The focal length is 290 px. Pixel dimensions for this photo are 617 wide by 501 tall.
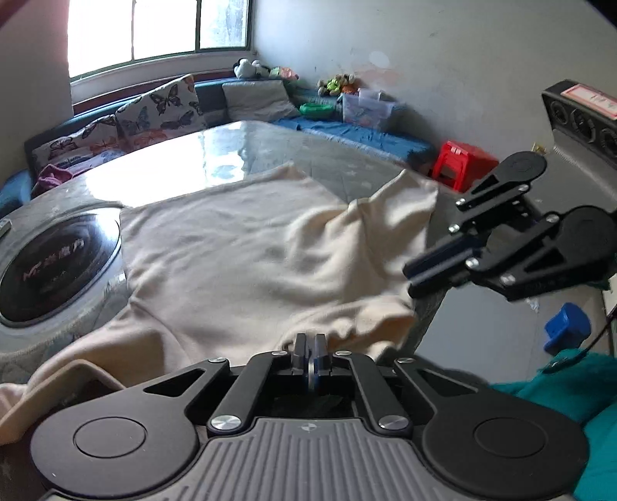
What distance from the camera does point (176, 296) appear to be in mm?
229

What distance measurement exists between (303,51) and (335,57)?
1.309 feet

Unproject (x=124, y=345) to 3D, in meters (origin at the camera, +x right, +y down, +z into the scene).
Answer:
(-0.135, 0.053, 0.171)

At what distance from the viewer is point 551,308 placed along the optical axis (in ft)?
3.835

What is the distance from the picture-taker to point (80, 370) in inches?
5.73

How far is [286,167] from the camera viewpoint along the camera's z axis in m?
0.450

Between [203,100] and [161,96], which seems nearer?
[161,96]

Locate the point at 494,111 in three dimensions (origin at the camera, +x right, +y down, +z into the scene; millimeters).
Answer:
(1255, -1094, 1421)

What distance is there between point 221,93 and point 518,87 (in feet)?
7.103

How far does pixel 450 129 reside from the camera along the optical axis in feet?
5.662

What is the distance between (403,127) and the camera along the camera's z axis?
198.1 centimetres

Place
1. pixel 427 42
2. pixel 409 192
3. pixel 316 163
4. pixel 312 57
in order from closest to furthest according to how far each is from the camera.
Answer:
pixel 409 192 → pixel 316 163 → pixel 427 42 → pixel 312 57

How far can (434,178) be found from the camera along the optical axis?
1578 mm

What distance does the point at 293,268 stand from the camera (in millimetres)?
269

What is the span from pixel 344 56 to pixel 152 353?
2.632m

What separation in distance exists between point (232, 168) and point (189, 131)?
5.271 feet

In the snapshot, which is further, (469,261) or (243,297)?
(243,297)

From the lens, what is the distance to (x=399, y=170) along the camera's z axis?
51.7cm

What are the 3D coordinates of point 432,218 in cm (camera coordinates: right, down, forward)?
(17.4, -7.7, 38.0)

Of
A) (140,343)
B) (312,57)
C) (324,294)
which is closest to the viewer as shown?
(140,343)

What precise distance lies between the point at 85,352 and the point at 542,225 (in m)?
0.305

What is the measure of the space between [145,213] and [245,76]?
232.5 cm

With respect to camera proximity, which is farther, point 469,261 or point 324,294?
point 324,294
